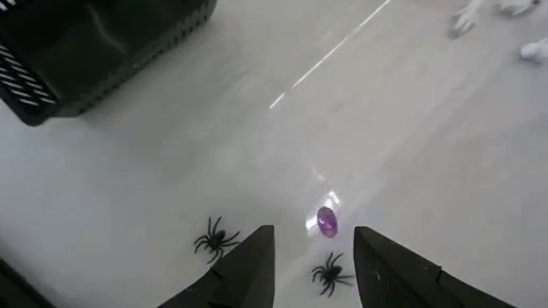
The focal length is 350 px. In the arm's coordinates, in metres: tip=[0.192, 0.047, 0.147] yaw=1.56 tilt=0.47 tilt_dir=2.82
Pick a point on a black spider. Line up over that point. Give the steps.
Black spider: pixel (327, 272)
Where the gripper would land: (266, 227)
Gap right in the image: about 0.048 m
Gap up in the image: about -0.035 m
Image right, in the arm's axes = (cos(yaw), sin(yaw)) = (cos(1.56), sin(1.56)) = (0.011, 1.000)
Image up, in the arm's axes = (-sin(yaw), cos(yaw)) = (-1.000, 0.011)
Move = gap right * image right + gap up * image up = 0.048 * (0.011, 1.000) + (-0.035) * (-1.000, 0.011) = (0.036, 0.048) m
New position = tip + move = (0.192, 0.047) + (0.036, 0.048) = (0.228, 0.095) m
Distance to move = sqrt(0.036^2 + 0.048^2) = 0.060 m
Already lined up (within 0.02 m)? 0.060 >= 0.02, so no
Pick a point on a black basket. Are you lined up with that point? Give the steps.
Black basket: pixel (54, 41)
Where the gripper would land: (266, 227)
Gap right in the image: about -0.154 m
Gap up in the image: about 0.132 m
Image right, in the arm's axes = (cos(yaw), sin(yaw)) = (cos(1.56), sin(1.56)) = (0.011, 1.000)
Image up, in the arm's axes = (-sin(yaw), cos(yaw)) = (-1.000, 0.011)
Move = gap right * image right + gap up * image up = -0.154 * (0.011, 1.000) + 0.132 * (-1.000, 0.011) = (-0.134, -0.153) m
New position = tip + move = (0.192, 0.047) + (-0.134, -0.153) = (0.058, -0.106) m
Distance to move = sqrt((-0.134)^2 + (-0.153)^2) = 0.203 m
Lined up (within 0.02 m)? 0.203 >= 0.02, so no
